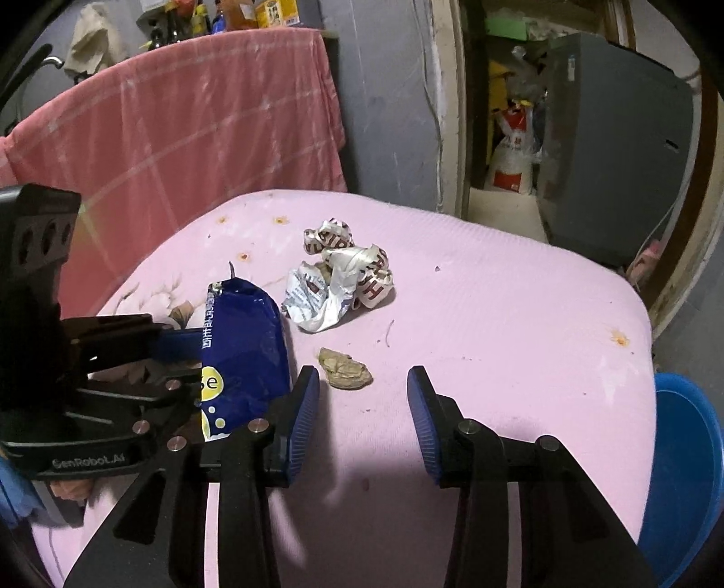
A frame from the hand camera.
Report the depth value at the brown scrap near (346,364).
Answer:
About 130 millimeters from the camera.
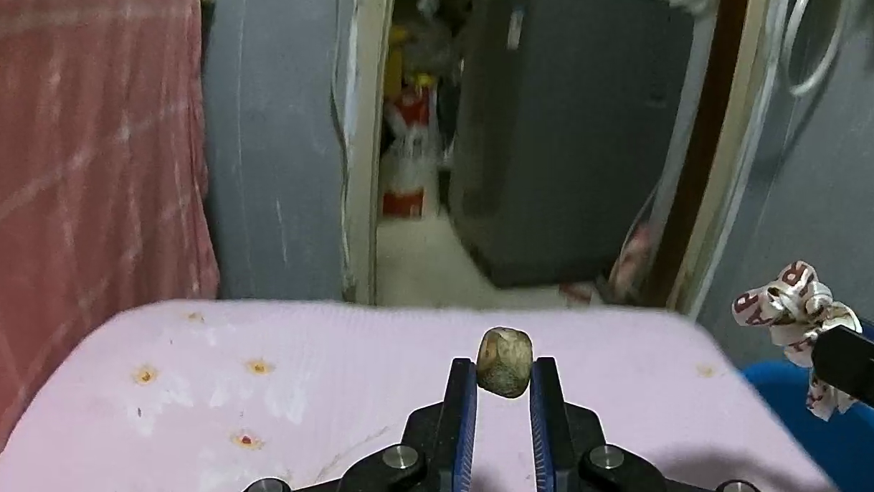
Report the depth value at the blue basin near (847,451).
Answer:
About 359 millimeters from the camera.
